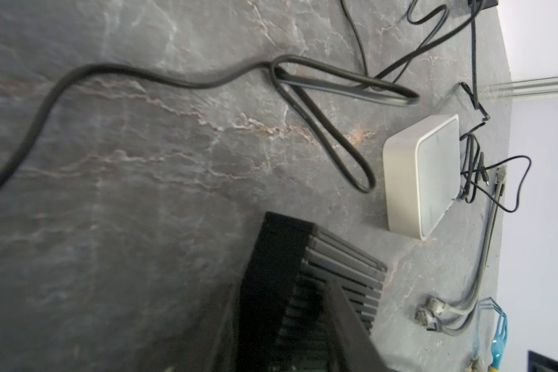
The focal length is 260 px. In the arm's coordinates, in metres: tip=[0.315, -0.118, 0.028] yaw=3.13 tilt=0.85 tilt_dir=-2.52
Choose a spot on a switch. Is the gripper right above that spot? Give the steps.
Switch: at (336, 264)
Spot straight below the gripper: (272, 301)
Offset right in the image ≈ 0.021 m
Offset up in the image ≈ 0.011 m
Image right, in the arm's axes = (cos(yaw), sin(yaw)) = (cos(3.13), sin(3.13)) = (-1.000, 0.012)
Image up, in the arm's axes = (-sin(yaw), cos(yaw)) = (-0.012, -1.000)
Move = offset right · image right + offset up · image up = 0.021 · (-1.000, 0.012) + 0.011 · (-0.012, -1.000) = (-0.021, -0.011) m
New position = tip + move = (0.315, -0.118) + (-0.021, -0.011) = (0.294, -0.129) m
Length of the move = √((-0.021)² + (-0.011)²) = 0.024 m
Lined up (within 0.02 m)? 0.024 ≥ 0.02, so no
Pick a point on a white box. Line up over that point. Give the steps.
White box: at (419, 177)
Spot straight below the gripper: (272, 301)
Offset right in the image ≈ 0.123 m
Offset up in the image ≈ 0.034 m
Image right, in the arm's axes = (cos(yaw), sin(yaw)) = (cos(3.13), sin(3.13)) = (-1.000, 0.012)
Image up, in the arm's axes = (-sin(yaw), cos(yaw)) = (-0.012, -1.000)
Move = offset right · image right + offset up · image up = 0.123 · (-1.000, 0.012) + 0.034 · (-0.012, -1.000) = (-0.123, -0.033) m
New position = tip + move = (0.315, -0.118) + (-0.123, -0.033) = (0.192, -0.151) m
Length of the move = √((-0.123)² + (-0.033)²) = 0.127 m
Lined up already (within 0.02 m)? 0.127 ≥ 0.02, so no
